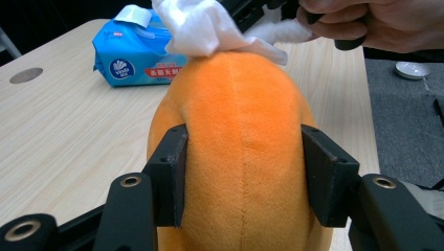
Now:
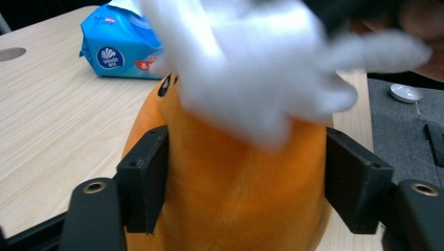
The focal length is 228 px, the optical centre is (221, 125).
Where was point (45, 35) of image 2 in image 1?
[57, 53]
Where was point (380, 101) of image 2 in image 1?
[386, 81]
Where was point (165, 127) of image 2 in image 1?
[184, 125]
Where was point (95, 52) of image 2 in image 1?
[108, 65]
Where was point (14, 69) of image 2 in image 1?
[35, 88]
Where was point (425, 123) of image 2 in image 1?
[435, 99]
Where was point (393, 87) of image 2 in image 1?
[398, 65]
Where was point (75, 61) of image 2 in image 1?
[89, 74]
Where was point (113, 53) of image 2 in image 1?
[124, 64]
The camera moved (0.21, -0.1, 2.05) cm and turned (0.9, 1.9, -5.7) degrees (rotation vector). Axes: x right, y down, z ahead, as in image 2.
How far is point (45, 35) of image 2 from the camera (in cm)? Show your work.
Same point in image 1: (57, 53)
Lens distortion: small
With the camera's turn undone = (57, 53) rotated by (-0.9, -1.9, 5.7) degrees = (54, 39)
Shift in x = 54 − 45 = 9 px, too small to triangulate
Depth by eye ≈ 40.8 cm
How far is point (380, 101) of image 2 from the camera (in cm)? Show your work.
Same point in image 1: (386, 81)
Lens distortion: small
With the camera's turn undone = (386, 81) rotated by (-0.9, -1.9, 5.7) degrees = (378, 101)
Shift in x = 378 − 380 = -2 px, too small to triangulate
Depth by eye ≈ 130.2 cm
